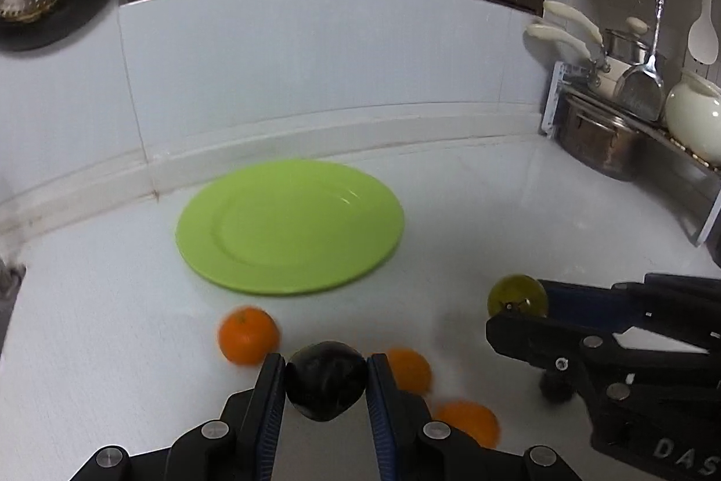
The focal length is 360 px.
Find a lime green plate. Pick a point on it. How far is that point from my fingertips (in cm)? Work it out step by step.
Where the fingertips would meet: at (324, 365), depth ≈ 13.1 cm
Lime green plate: at (295, 226), depth ≈ 34.5 cm
Ahead = object depth − fingertip depth = 34.5 − 13.1 = 21.4 cm
Right of the fingertips ≈ -2.9 cm
Down from the fingertips ≈ -8.0 cm
Distance = √(ahead² + right² + down²) = √(21.4² + (-2.9)² + (-8.0)²) = 23.0 cm
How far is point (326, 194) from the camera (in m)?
0.384
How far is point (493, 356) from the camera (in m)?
0.236
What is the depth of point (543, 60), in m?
0.504
